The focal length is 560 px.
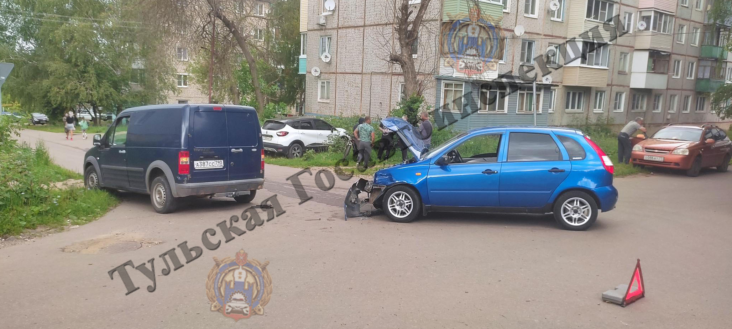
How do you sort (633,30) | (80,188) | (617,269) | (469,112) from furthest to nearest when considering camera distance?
1. (633,30)
2. (469,112)
3. (80,188)
4. (617,269)

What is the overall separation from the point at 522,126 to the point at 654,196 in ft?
18.3

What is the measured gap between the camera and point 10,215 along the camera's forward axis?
8359 mm

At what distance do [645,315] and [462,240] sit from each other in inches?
121

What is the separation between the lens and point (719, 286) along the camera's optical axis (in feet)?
20.1

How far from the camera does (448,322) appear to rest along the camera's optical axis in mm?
4895

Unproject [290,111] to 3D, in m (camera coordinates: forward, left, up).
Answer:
(45.22, 6.10, 4.28)

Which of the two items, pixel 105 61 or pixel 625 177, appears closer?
pixel 625 177

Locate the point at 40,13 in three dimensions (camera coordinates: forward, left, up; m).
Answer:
(41.69, 24.31, 11.26)

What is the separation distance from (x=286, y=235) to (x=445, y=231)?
245 centimetres

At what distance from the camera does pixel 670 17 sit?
3950cm

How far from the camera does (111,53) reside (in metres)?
41.7

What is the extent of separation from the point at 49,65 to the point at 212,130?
3644 cm

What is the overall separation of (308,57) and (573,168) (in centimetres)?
2936

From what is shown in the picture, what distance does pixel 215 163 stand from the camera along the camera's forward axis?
32.4 feet

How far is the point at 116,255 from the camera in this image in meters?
7.11

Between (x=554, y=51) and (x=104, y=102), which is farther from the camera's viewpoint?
(x=104, y=102)

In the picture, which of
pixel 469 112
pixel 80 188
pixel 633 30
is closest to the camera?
pixel 80 188

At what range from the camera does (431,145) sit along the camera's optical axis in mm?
18750

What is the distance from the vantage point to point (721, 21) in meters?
36.3

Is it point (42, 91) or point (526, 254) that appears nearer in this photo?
point (526, 254)

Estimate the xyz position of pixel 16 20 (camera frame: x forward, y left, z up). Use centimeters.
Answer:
(4319, 2700, 1114)

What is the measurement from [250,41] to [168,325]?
90.2 feet
